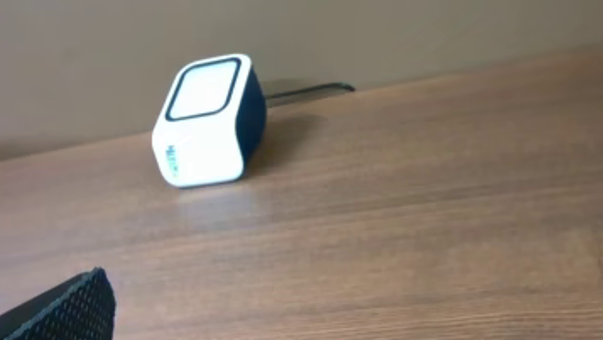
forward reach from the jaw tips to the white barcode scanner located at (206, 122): 38 cm.
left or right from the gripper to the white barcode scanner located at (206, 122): Left.
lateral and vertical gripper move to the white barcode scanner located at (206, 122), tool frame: Left: 16 cm, then down: 16 cm.
